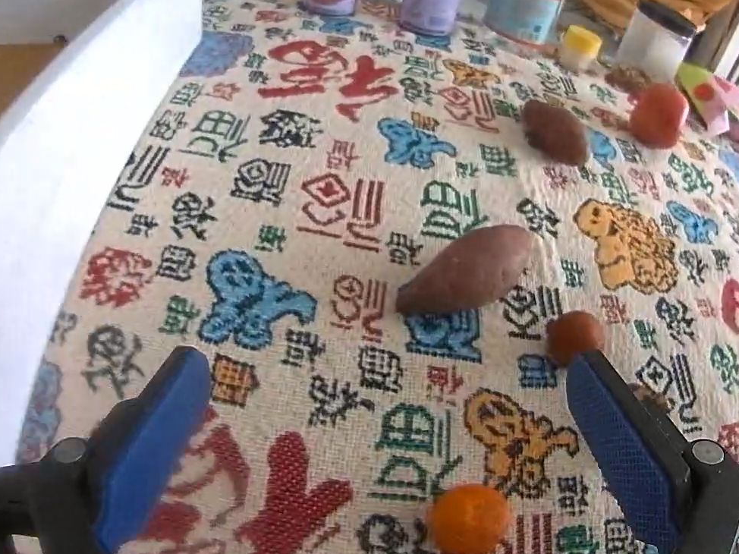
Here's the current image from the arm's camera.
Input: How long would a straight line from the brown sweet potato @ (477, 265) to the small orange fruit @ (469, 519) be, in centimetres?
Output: around 12.3 centimetres
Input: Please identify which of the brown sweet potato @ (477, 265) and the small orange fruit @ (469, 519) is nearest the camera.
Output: the small orange fruit
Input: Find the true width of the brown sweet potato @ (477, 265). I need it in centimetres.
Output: around 3.6 centimetres
